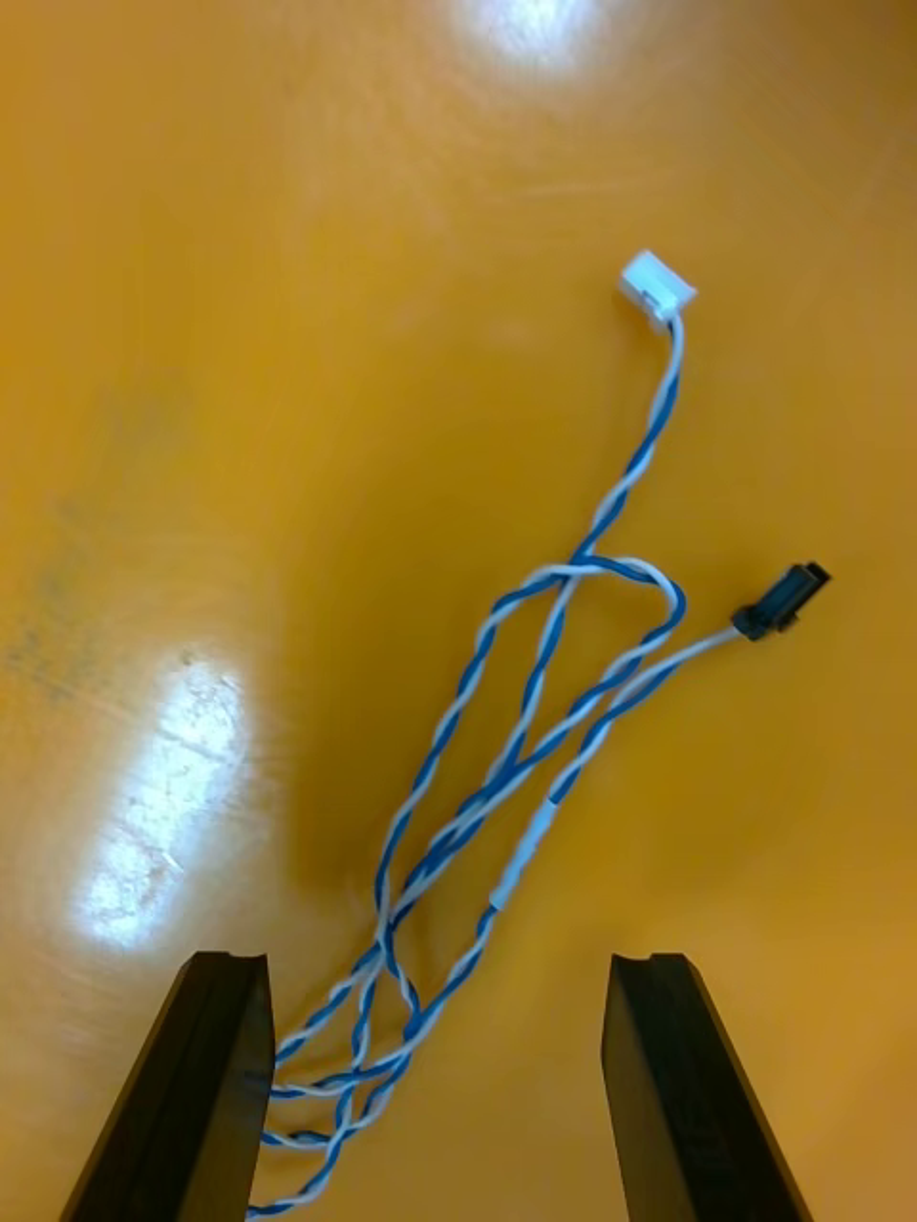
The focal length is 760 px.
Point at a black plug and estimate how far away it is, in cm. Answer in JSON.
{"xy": [784, 596], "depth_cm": 9.5}
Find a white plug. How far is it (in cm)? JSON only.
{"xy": [656, 287], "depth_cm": 9.1}
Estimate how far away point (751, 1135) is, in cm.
7.3
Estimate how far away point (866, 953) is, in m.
0.121
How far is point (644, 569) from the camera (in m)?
0.096
